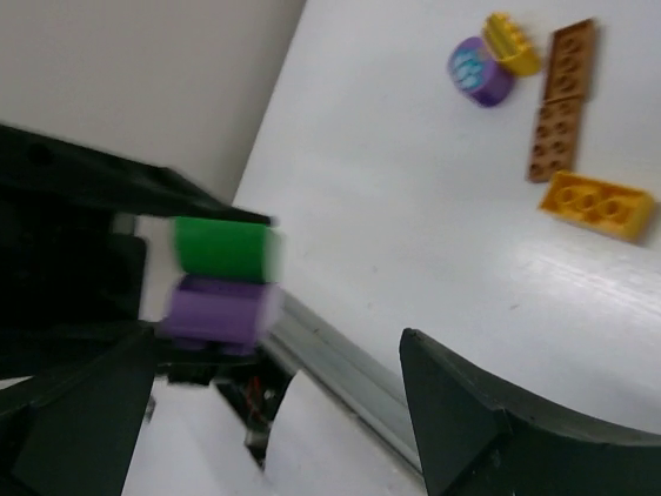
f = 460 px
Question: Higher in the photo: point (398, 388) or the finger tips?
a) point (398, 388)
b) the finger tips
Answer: b

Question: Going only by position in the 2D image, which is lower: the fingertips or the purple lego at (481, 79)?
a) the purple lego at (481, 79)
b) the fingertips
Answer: b

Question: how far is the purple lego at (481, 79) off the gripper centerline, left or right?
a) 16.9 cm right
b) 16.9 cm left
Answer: a

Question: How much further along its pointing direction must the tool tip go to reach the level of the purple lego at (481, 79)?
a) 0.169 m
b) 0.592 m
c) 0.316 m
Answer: c

